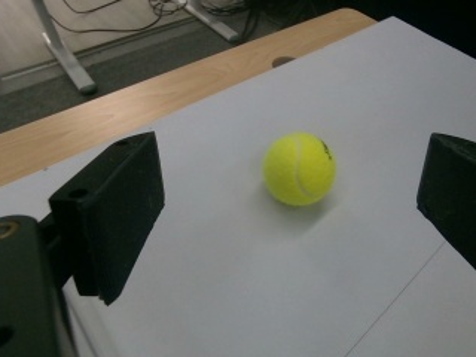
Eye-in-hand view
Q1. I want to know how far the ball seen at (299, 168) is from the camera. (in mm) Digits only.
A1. 267

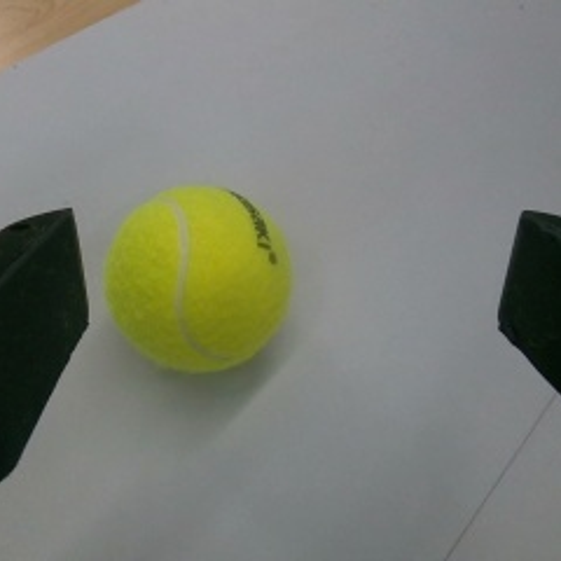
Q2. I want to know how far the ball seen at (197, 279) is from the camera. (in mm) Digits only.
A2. 155

